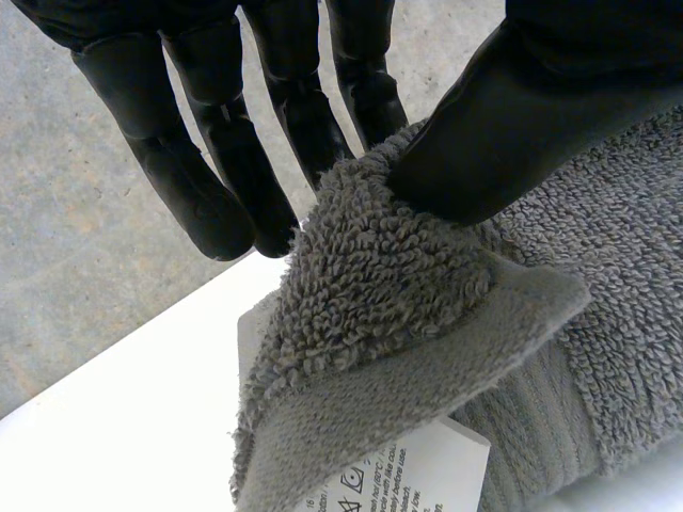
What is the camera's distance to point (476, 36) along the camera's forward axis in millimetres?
670

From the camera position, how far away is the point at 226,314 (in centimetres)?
45.0

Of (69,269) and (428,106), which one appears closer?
(69,269)

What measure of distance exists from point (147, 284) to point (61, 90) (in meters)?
0.24

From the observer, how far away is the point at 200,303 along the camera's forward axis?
1.689 ft

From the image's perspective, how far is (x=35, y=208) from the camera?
0.48m

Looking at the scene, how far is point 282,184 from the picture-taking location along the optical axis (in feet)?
1.93

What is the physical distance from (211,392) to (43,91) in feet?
1.29

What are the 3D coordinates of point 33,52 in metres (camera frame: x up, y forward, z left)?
(0.228, 0.457, 0.339)

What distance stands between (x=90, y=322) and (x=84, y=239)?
105 mm

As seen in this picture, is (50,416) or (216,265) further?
(216,265)

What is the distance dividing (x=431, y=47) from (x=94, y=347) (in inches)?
25.23

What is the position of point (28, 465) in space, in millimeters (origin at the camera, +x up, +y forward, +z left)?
(-191, 385, 291)

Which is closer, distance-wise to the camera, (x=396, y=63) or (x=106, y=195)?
(x=106, y=195)

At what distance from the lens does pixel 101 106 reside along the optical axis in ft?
1.61

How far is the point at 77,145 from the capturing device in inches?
19.14

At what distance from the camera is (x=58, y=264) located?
0.50 meters
